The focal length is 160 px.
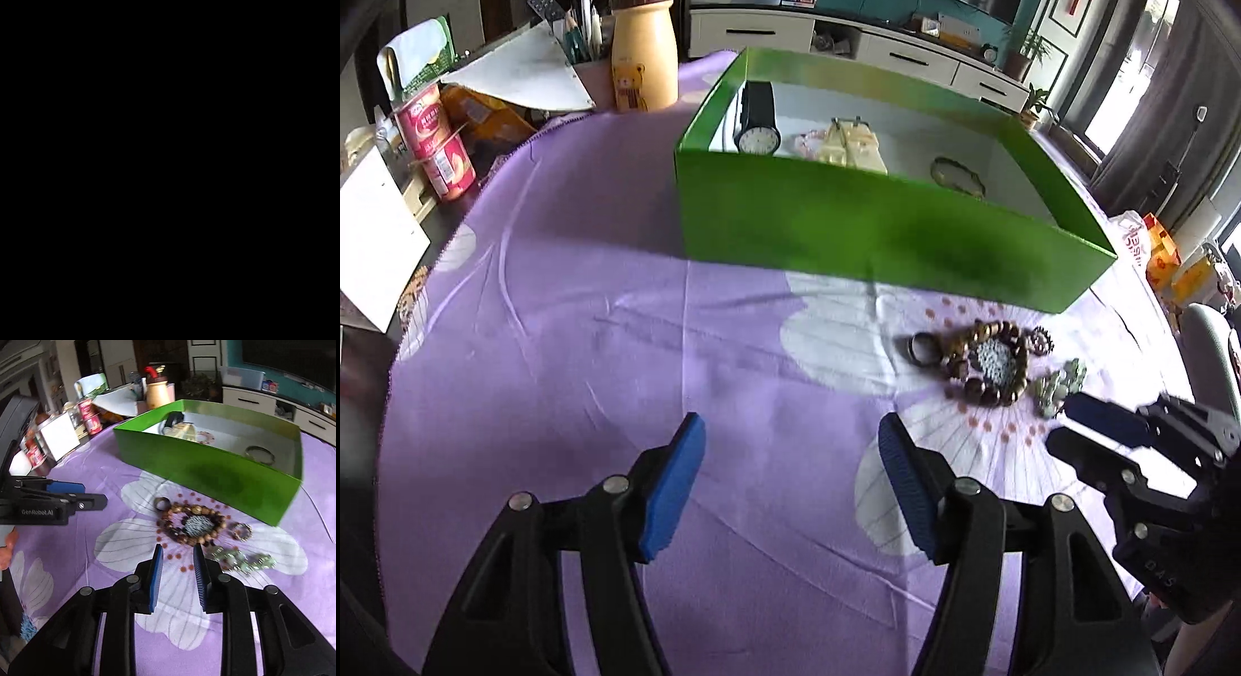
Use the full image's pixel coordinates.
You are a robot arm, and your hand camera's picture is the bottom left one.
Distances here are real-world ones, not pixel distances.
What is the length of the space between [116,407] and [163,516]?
0.427m

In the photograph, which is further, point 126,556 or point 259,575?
point 126,556

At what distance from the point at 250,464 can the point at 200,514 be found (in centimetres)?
8.6

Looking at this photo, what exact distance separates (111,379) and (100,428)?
283.2 cm

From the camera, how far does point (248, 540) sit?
6.13 inches

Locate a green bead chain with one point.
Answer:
(240, 560)

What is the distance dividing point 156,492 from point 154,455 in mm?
52

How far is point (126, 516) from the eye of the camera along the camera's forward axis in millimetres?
202

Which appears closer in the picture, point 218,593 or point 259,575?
point 218,593

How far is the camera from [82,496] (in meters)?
0.146

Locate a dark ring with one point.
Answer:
(161, 503)

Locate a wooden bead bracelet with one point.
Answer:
[194,524]

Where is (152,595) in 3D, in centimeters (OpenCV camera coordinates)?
(-0.9, 4.6, 7.4)

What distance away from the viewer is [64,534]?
19.6cm

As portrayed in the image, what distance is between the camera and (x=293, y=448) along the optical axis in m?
0.216

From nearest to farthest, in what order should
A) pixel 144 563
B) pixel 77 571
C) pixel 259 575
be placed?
pixel 144 563, pixel 259 575, pixel 77 571

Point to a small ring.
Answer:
(242, 531)

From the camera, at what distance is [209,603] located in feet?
0.204

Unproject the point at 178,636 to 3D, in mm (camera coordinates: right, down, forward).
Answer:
(6, 113, 106)

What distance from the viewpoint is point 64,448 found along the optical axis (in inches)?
15.30

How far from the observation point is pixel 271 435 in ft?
0.805

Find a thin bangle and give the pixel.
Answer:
[260, 453]
